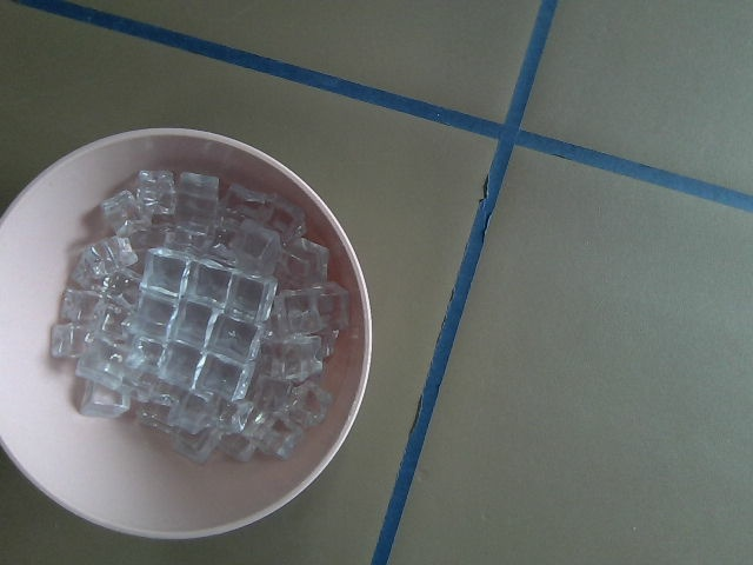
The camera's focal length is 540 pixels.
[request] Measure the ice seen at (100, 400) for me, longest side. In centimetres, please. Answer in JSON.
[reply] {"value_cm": 2.7}
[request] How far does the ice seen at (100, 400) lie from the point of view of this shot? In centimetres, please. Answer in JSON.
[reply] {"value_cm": 31.6}
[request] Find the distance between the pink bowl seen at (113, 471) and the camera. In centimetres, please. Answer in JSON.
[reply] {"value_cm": 30.5}
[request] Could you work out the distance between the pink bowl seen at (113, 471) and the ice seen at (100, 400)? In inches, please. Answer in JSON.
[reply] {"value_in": 1.6}
